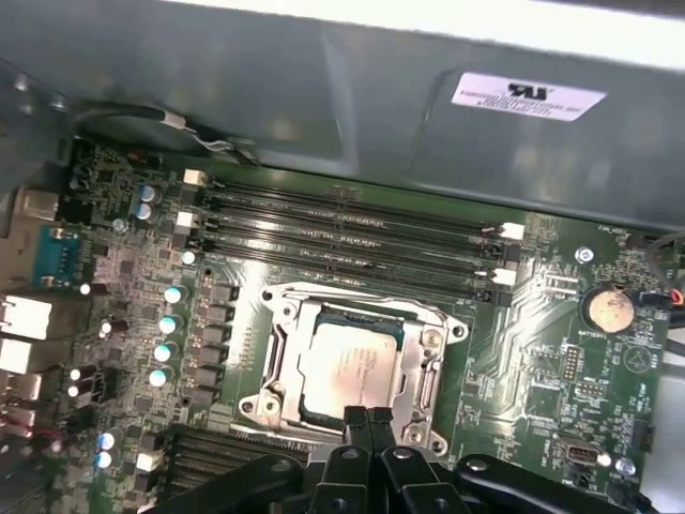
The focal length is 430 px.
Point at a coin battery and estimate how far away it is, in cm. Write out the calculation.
Position in the image: (607, 308)
Edges: (581, 310), (635, 310)
Apparent span = 635 - 581 = 54 px
Actual span ≈ 2.3 cm
Depth = focal length · actual span / apparent span = 430 · 2.3 / 54 = 18.3 cm
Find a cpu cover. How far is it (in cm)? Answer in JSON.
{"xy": [280, 347], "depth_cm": 20.4}
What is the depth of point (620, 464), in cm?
19.6
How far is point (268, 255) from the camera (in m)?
0.21
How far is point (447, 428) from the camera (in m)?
0.20
